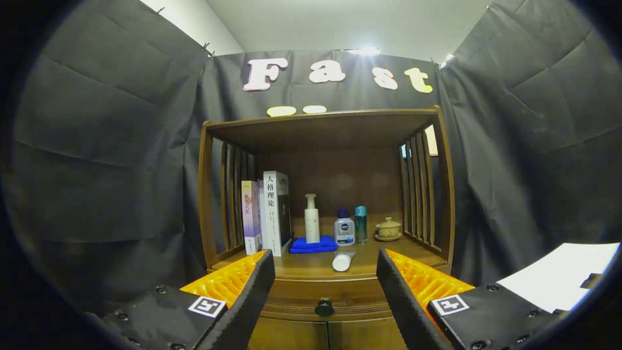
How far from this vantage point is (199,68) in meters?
1.279

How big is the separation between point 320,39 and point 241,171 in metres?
2.091

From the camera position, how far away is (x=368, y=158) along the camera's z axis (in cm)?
76.6

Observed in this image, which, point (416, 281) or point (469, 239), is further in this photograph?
point (469, 239)

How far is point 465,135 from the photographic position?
108.1 centimetres

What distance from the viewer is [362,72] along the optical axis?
1425mm

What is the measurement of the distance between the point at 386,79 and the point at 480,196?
115.9cm

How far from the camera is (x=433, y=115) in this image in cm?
42.6

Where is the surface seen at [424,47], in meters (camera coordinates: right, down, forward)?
(1.184, -1.566, 1.688)

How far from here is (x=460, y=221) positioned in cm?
100.9

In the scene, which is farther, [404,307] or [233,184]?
[233,184]

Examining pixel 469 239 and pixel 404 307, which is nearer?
pixel 404 307

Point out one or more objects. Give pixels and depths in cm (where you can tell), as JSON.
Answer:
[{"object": "cabinet", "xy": [327, 343]}, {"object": "tube", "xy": [342, 261], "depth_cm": 42.3}]

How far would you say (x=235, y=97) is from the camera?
4.360 ft

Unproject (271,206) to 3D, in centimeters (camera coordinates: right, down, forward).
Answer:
(-10.6, 9.8, 56.9)

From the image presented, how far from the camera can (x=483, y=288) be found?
0.060 metres

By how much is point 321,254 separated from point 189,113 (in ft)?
3.732

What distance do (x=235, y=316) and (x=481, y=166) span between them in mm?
1326
